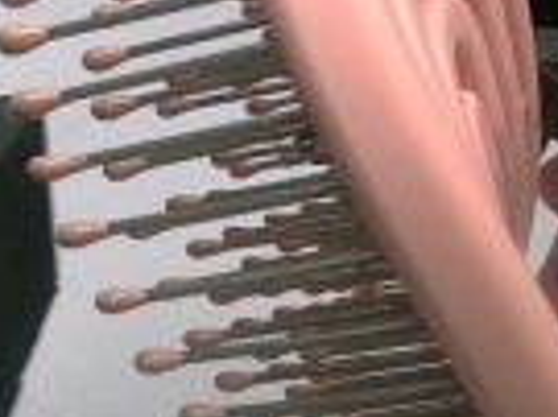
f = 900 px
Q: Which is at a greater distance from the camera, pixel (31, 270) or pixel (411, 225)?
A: pixel (31, 270)
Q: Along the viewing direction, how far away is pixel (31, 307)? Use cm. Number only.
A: 8.5
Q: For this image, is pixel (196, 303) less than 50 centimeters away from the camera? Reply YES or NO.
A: YES
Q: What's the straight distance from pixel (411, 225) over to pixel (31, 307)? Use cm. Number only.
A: 4.0
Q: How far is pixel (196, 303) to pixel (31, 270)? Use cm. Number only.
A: 24.3
